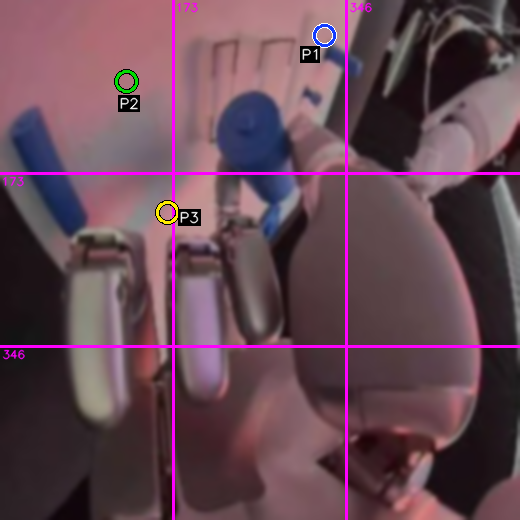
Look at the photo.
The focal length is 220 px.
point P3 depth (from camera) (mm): 155
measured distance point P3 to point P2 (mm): 85
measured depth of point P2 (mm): 78
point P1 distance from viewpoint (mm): 173
